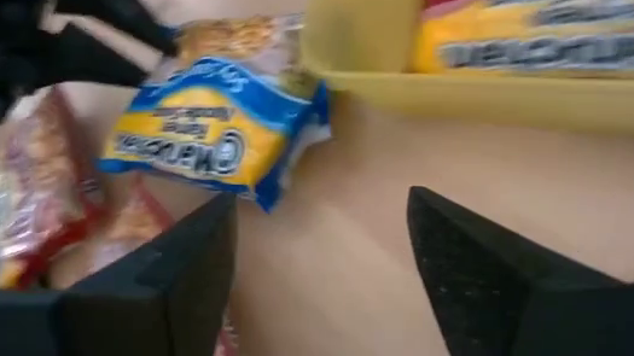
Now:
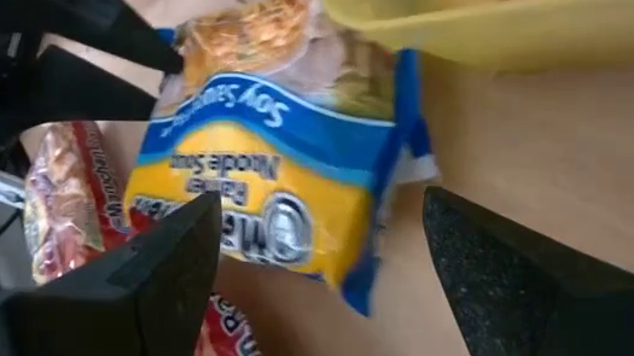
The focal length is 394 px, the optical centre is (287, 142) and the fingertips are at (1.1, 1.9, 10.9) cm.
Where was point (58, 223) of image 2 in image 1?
[35, 194]
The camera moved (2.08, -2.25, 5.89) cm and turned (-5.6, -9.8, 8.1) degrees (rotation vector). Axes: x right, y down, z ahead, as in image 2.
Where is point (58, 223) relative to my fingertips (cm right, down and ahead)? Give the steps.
Same point in image 1: (35, 194)
Lens distortion: small
Corrected for the turn = (35, 194) rotated by (5.6, 9.8, -8.1) degrees = (129, 180)
Disparity in x = 129 - 58 = 71 px
Pixels from centre = 129 - 287 = -158 px
Depth = (focal length * move right - pixels from centre * move ahead) / disparity = (394 * 2.08 - (-158) * 5.89) / 71 = (819.52 - (-930.62)) / 71 = 1750.14 / 71 = 24.6 cm
Right of the camera: about -14.5 cm
Down from the camera: about 5.1 cm
Offset = (right, down, depth) - fingertips = (-14.5, 5.1, 24.6) - (1.1, 1.9, 10.9) = (-15.6, 3.2, 13.7) cm
Would closing now pinch that exact spot? no
